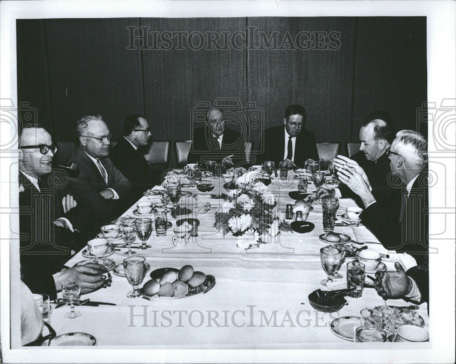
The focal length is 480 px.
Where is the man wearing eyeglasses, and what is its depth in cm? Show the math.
Location: (401, 215)
Opposite edges: (396, 134), (406, 297)
Size in pixels = √((406 - 396)² + (297 - 134)²) = 163 px
True size ≈ 71.3 cm
Depth = focal length · true size / size in pixels = 480 · 71.3 / 163 = 210.0 cm
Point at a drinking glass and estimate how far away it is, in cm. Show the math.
Location: (134, 273)
Opposite edges: (134, 298), (135, 256)
Size in pixels = √((135 - 134)² + (298 - 256)²) = 42 px
True size ≈ 14.4 cm
Depth = focal length · true size / size in pixels = 480 · 14.4 / 42 = 164.6 cm
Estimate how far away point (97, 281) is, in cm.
170.1
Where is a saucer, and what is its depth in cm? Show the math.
Location: (121, 270)
Opposite edges: (112, 271), (150, 267)
Size in pixels = √((150 - 112)² + (271 - 267)²) = 38 px
True size ≈ 13.6 cm
Depth = focal length · true size / size in pixels = 480 · 13.6 / 38 = 171.8 cm
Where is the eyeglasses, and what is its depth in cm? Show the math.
Location: (41, 148)
Opposite edges: (19, 146), (56, 149)
Size in pixels = √((56 - 19)² + (149 - 146)²) = 37 px
True size ≈ 16.8 cm
Depth = focal length · true size / size in pixels = 480 · 16.8 / 37 = 217.9 cm
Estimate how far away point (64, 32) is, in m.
2.249
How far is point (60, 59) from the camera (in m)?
2.345
